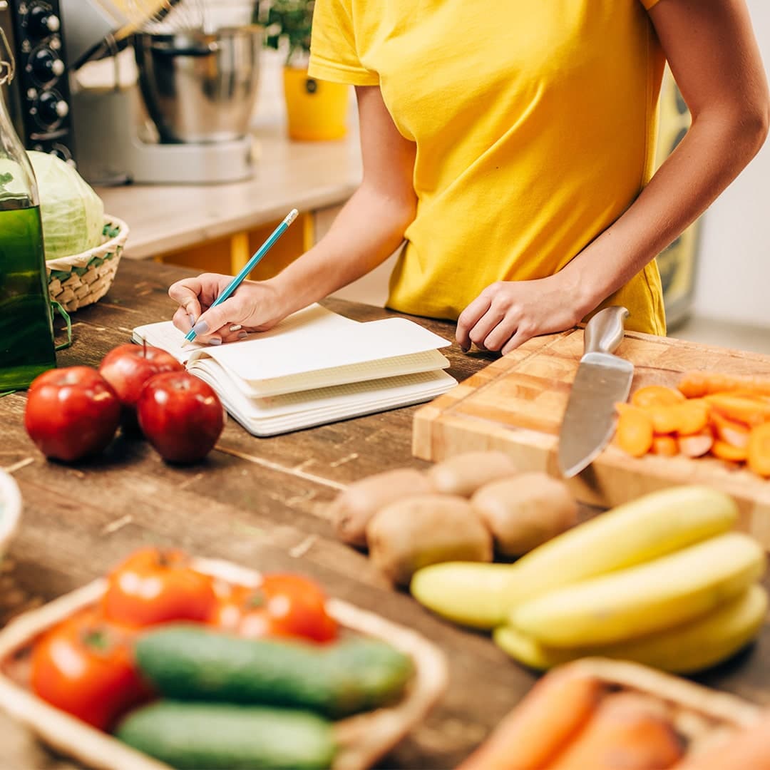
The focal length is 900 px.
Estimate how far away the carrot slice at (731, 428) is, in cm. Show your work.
Edge pixels: (710, 417), (749, 438)
Physical size ~ 4.1 cm
Size in pixels = sqrt((749 - 710)**2 + (438 - 417)**2) = 44 px
Distance = focal length * physical size / size in pixels = 900 * 4.1 / 44 = 83.9 cm
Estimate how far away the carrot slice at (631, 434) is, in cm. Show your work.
Edge pixels: (633, 406), (633, 457)
Physical size ~ 4.8 cm
Size in pixels = 457 - 406 = 51 px
Distance = focal length * physical size / size in pixels = 900 * 4.8 / 51 = 84.7 cm
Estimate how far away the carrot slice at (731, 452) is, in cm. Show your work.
Edge pixels: (711, 448), (747, 457)
Physical size ~ 3.4 cm
Size in pixels = sqrt((747 - 711)**2 + (457 - 448)**2) = 37 px
Distance = focal length * physical size / size in pixels = 900 * 3.4 / 37 = 82.7 cm
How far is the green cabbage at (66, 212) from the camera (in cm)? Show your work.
Edge pixels: (34, 151), (53, 260)
Physical size ~ 16.5 cm
Size in pixels = sqrt((53 - 34)**2 + (260 - 151)**2) = 111 px
Distance = focal length * physical size / size in pixels = 900 * 16.5 / 111 = 133.8 cm
